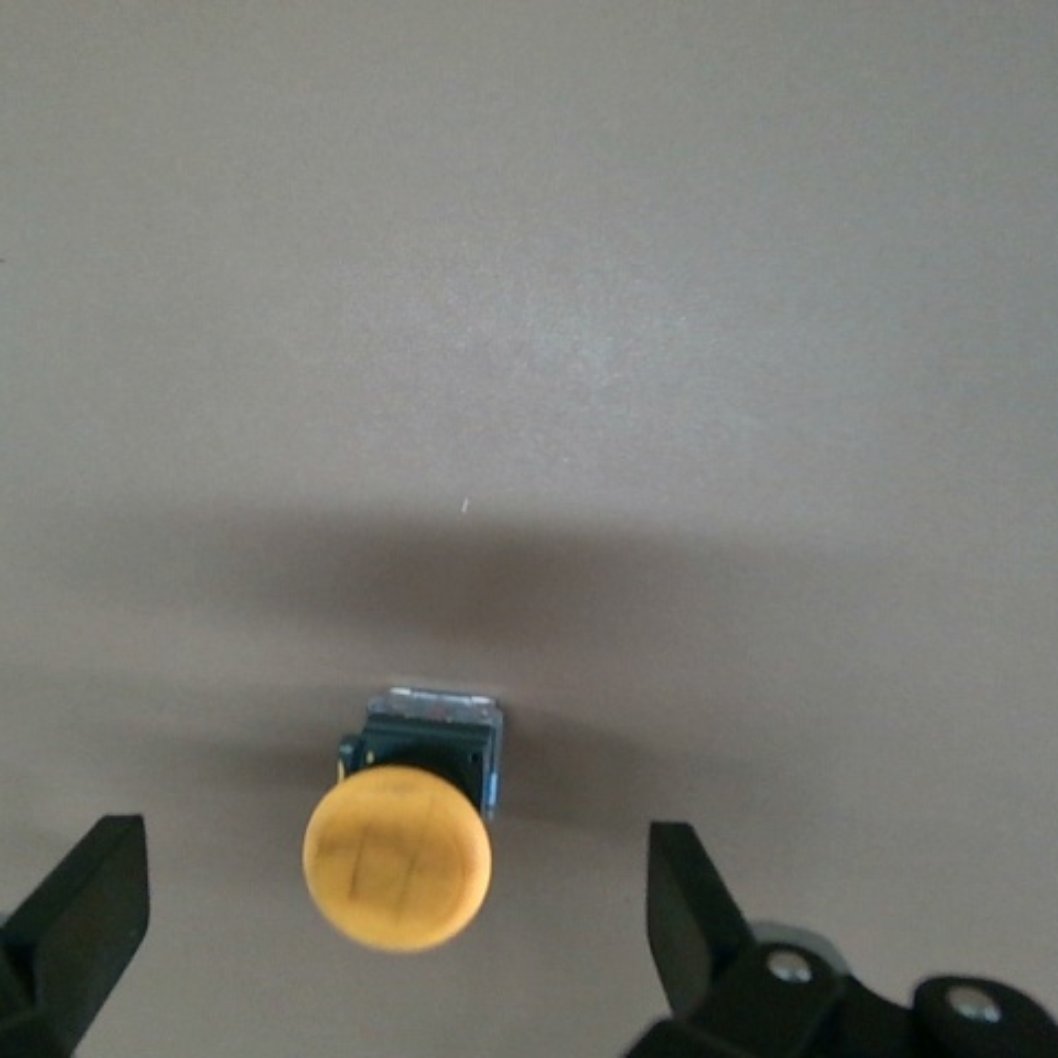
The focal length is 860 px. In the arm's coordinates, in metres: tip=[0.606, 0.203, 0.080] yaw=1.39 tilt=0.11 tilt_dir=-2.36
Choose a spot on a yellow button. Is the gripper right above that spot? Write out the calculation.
Yellow button: at (395, 838)
Where the gripper would land: (412, 824)
Gap right in the image ≈ -0.004 m
Gap up in the image ≈ -0.003 m
Image right, in the arm's axes = (cos(yaw), sin(yaw)) = (cos(1.39), sin(1.39)) = (0.180, 0.984)
Image up, in the arm's axes = (-sin(yaw), cos(yaw)) = (-0.984, 0.180)
Move = gap right · image right + gap up · image up = -0.004 · (0.180, 0.984) + (-0.003) · (-0.984, 0.180) = (0.002, -0.004) m
New position = tip + move = (0.606, 0.203) + (0.002, -0.004) = (0.608, 0.199) m
Length of the move = √(0.002² + (-0.004)²) = 0.004 m
Lined up (within 0.02 m)? 0.004 < 0.02, so yes
